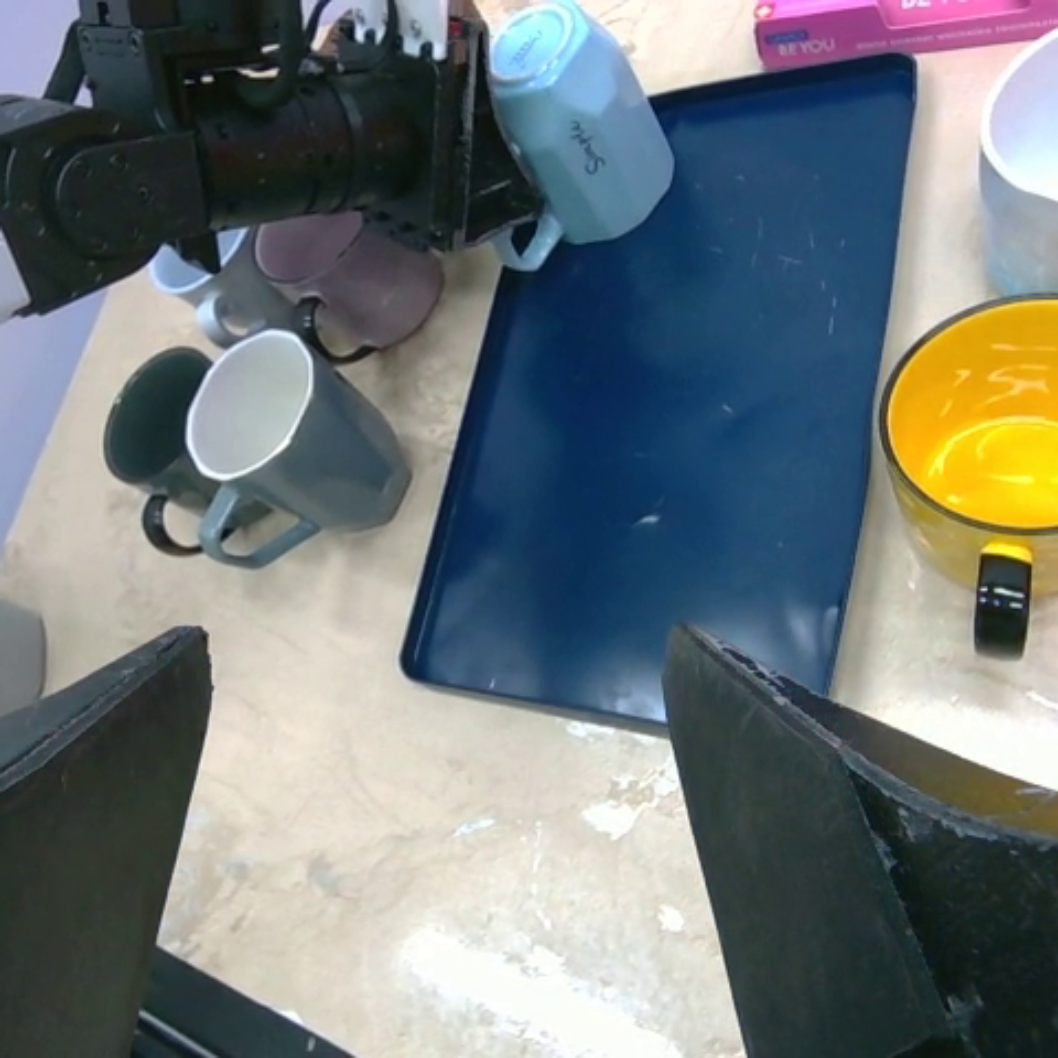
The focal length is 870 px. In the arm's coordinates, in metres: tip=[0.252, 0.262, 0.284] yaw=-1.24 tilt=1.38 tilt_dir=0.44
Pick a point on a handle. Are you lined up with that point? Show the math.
Handle: at (1003, 578)
Where the gripper would land, going straight down: (770, 839)
Gap right in the image ≈ 0.101 m
Gap up in the image ≈ 0.063 m
Image right, in the arm's axes = (cos(yaw), sin(yaw)) = (cos(-1.24), sin(-1.24)) = (0.325, -0.946)
Image up, in the arm's axes = (-sin(yaw), cos(yaw)) = (0.946, 0.325)
Move = gap right · image right + gap up · image up = 0.101 · (0.325, -0.946) + 0.063 · (0.946, 0.325) = (0.092, -0.075) m
Goal = tip + move = (0.252, 0.262) + (0.092, -0.075) = (0.344, 0.187) m
Distance to move = √(0.092² + (-0.075)²) = 0.119 m
Lined up (within 0.02 m)? 0.119 ≥ 0.02, so no
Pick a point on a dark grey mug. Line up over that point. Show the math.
Dark grey mug: at (146, 457)
Where the gripper would land, going straight down: (770, 839)
Gap right in the image ≈ -0.314 m
Gap up in the image ≈ 0.238 m
Image right, in the arm's axes = (cos(yaw), sin(yaw)) = (cos(-1.24), sin(-1.24)) = (0.325, -0.946)
Image up, in the arm's axes = (-sin(yaw), cos(yaw)) = (0.946, 0.325)
Move = gap right · image right + gap up · image up = -0.314 · (0.325, -0.946) + 0.238 · (0.946, 0.325) = (0.123, 0.374) m
Goal = tip + move = (0.252, 0.262) + (0.123, 0.374) = (0.375, 0.636) m
Distance to move = √(0.123² + 0.374²) = 0.394 m
Lined up before moving (within 0.02 m)? 0.394 ≥ 0.02, so no
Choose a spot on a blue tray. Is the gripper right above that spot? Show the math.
Blue tray: at (660, 463)
Where the gripper would land, going straight down: (770, 839)
Gap right in the image ≈ -0.021 m
Gap up in the image ≈ 0.181 m
Image right, in the arm's axes = (cos(yaw), sin(yaw)) = (cos(-1.24), sin(-1.24)) = (0.325, -0.946)
Image up, in the arm's axes = (-sin(yaw), cos(yaw)) = (0.946, 0.325)
Move = gap right · image right + gap up · image up = -0.021 · (0.325, -0.946) + 0.181 · (0.946, 0.325) = (0.164, 0.079) m
Goal = tip + move = (0.252, 0.262) + (0.164, 0.079) = (0.416, 0.341) m
Distance to move = √(0.164² + 0.079²) = 0.182 m
Lined up (within 0.02 m)? 0.182 ≥ 0.02, so no
